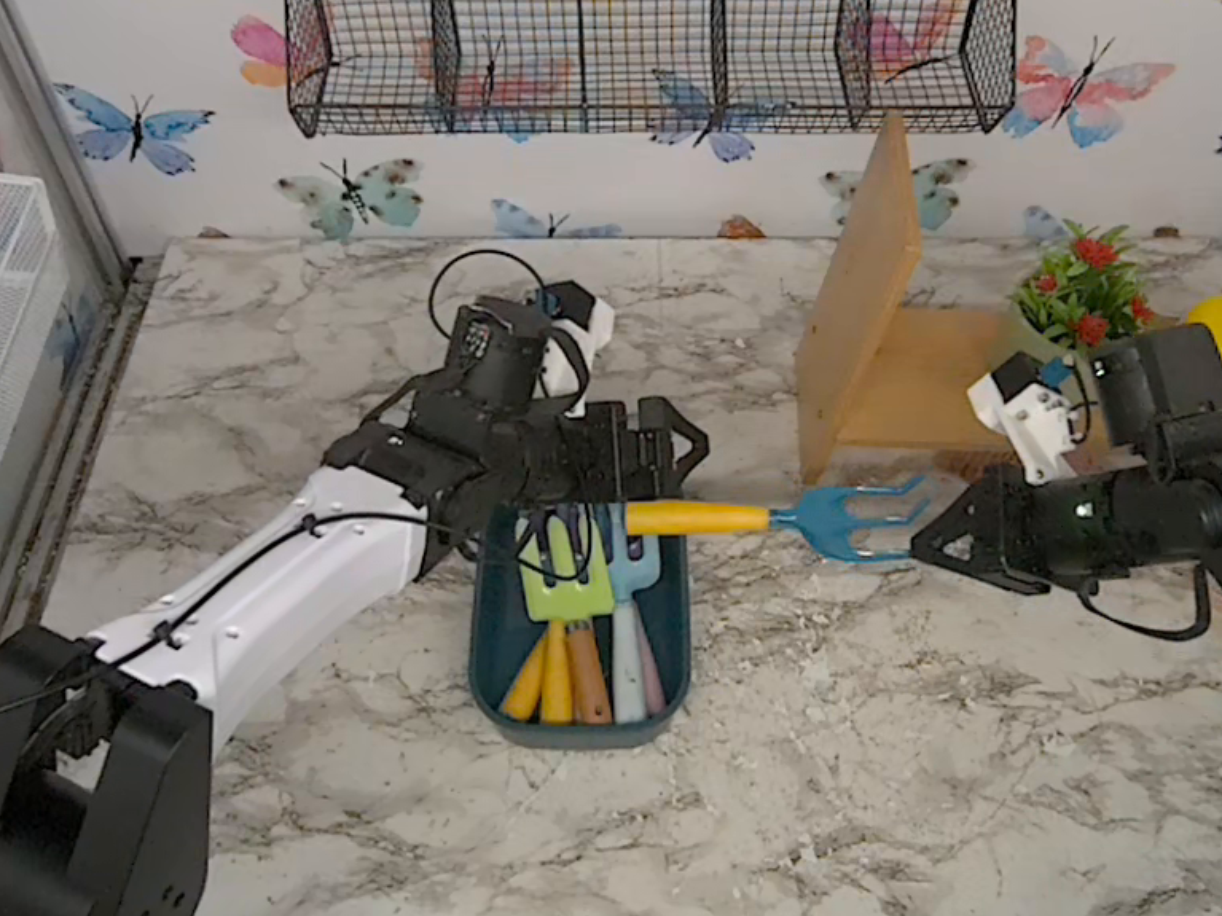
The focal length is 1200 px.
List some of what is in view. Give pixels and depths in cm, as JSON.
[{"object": "teal claw rake yellow handle", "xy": [556, 649], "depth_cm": 91.9}]
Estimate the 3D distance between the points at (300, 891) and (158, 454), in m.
0.423
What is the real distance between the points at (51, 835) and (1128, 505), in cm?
54.9
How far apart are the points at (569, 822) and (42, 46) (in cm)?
80.6
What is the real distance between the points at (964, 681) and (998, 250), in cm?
48.7
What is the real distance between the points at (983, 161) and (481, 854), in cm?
79.7
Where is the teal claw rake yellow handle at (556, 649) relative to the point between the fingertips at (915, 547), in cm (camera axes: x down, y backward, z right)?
9.5, -11.9, -24.6
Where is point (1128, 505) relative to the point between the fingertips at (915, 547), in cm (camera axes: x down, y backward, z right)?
-4.2, 13.7, 8.5
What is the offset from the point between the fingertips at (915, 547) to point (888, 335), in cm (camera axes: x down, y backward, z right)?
-14.4, -8.7, 0.1
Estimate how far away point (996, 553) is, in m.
0.691
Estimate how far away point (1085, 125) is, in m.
1.158
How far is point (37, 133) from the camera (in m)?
1.099
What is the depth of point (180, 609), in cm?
51.4
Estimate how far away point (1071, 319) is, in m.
0.923
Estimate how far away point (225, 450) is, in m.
1.088
